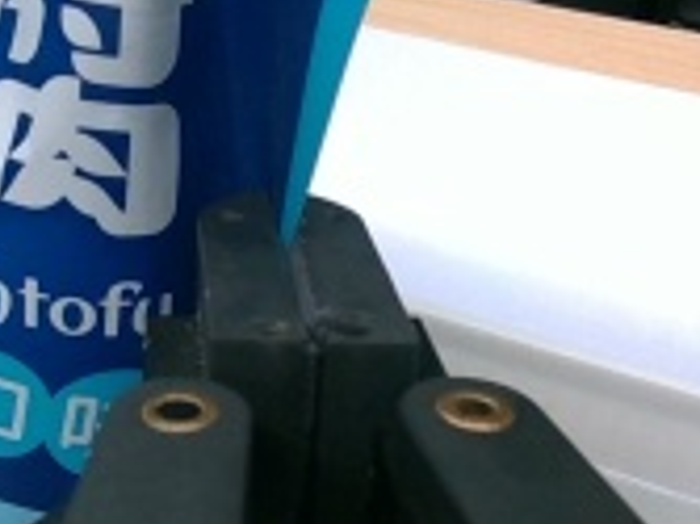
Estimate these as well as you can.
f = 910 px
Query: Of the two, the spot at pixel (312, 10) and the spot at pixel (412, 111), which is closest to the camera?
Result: spot at pixel (312, 10)
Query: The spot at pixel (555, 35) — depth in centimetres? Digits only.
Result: 46.7
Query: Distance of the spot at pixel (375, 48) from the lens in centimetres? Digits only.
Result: 41.9
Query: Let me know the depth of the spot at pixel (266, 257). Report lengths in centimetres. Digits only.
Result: 9.0
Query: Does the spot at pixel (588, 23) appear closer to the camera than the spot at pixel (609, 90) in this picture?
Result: no
